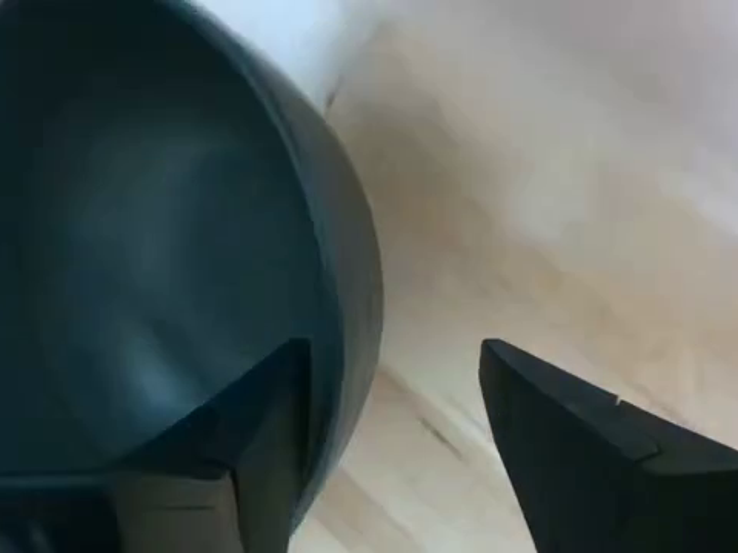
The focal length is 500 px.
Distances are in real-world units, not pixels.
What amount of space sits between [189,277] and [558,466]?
0.135m

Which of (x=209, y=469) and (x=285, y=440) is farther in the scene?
(x=285, y=440)

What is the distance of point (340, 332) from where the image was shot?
92 mm

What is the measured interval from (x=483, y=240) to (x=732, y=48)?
7.4 cm

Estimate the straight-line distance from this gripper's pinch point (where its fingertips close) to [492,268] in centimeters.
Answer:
5.3

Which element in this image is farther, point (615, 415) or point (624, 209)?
point (624, 209)

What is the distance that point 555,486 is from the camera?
3.06 inches

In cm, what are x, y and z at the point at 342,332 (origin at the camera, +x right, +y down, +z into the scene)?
(-0.5, 1.0, 9.1)

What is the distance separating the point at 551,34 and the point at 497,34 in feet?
0.048

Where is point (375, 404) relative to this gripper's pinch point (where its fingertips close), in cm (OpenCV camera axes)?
(-0.6, 2.6, 6.4)

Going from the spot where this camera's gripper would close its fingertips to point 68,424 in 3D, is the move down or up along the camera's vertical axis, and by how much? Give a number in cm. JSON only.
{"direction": "down", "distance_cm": 3.2}

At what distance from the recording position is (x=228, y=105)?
5.72 inches

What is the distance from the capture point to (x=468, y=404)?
6.23 inches

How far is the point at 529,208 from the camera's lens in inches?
5.60

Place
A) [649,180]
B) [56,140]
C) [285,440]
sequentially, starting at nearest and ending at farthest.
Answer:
[285,440], [649,180], [56,140]

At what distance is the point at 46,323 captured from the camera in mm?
170

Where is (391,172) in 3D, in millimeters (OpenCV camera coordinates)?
(7, -33, 159)

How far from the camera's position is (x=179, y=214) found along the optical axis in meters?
0.168

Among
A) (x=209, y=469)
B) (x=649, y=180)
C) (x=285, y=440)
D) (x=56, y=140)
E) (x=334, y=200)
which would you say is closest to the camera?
(x=209, y=469)

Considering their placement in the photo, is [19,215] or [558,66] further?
[19,215]

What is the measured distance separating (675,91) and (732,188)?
0.090 feet

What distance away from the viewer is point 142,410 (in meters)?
0.170

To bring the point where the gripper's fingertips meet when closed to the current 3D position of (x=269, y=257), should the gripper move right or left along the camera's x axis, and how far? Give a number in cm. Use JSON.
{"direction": "left", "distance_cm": 4.1}

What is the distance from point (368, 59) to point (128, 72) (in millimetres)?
71

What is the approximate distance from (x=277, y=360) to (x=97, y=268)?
0.115 m

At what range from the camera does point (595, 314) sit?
0.138 m

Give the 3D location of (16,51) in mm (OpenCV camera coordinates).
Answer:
(-94, -60, 129)
